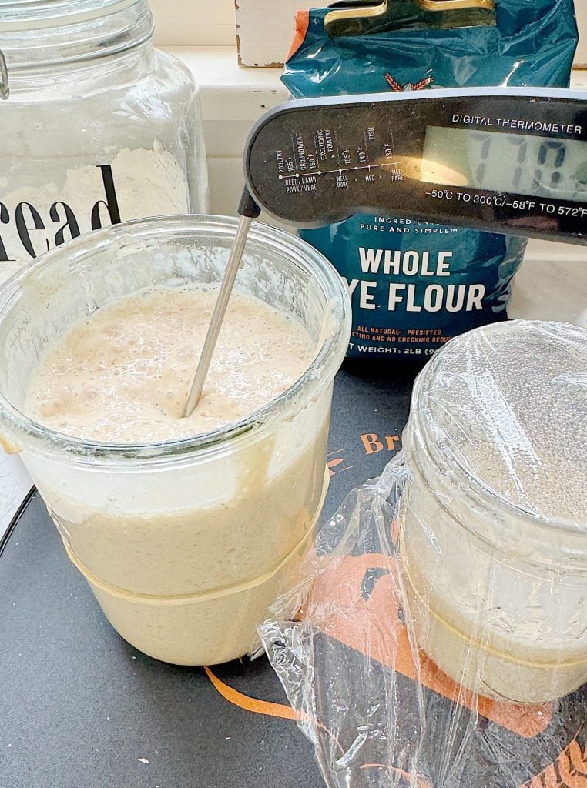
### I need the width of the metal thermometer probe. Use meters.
0.003 m

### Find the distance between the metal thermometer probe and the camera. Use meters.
0.342 m

